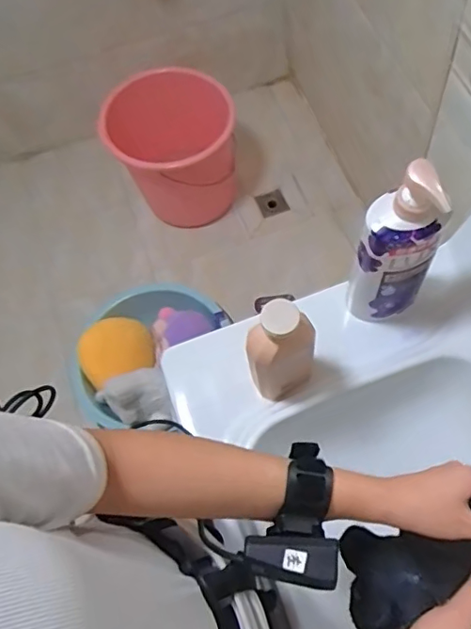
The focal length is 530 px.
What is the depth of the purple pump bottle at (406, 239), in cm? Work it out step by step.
Opposite edges: (427, 159), (370, 322)
Actual span ≈ 18.6 cm
Span in pixels = √((427 − 370)² + (322 − 159)²) = 173 px
Distance = focal length × actual span ÷ span in pixels = 530 × 18.6 ÷ 173 = 57.0 cm
